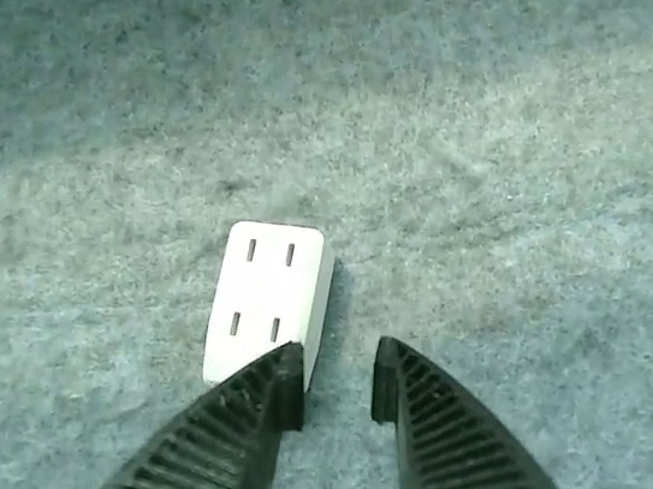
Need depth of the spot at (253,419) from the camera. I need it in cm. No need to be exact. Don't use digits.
Ten centimetres
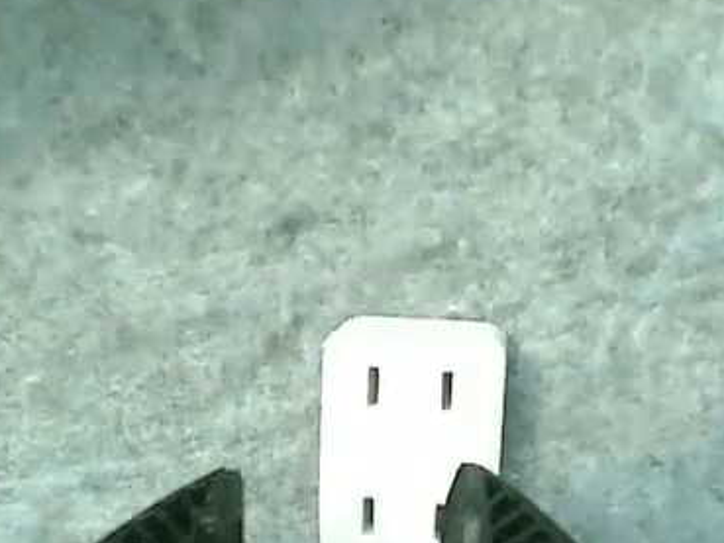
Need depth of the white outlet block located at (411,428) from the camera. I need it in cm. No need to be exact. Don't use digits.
Fourteen centimetres
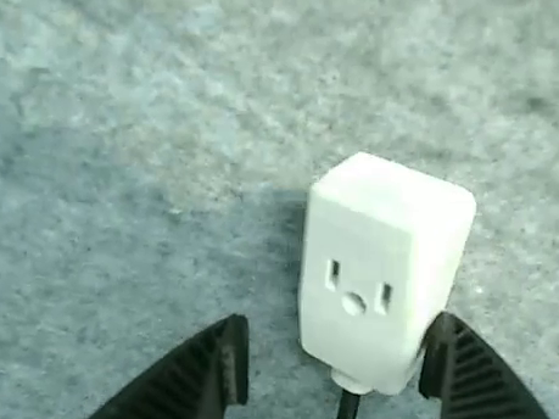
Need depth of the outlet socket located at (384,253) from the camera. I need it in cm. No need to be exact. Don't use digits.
Ten centimetres
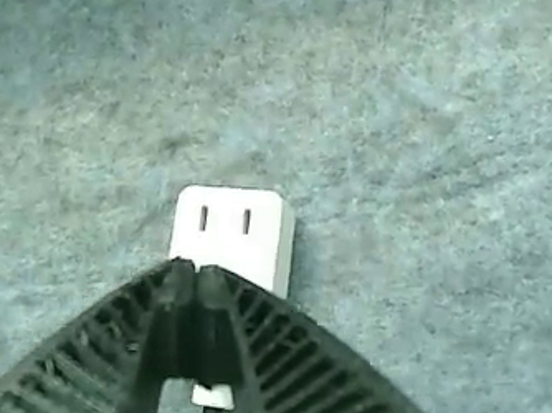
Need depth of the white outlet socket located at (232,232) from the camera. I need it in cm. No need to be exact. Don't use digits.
Twenty centimetres
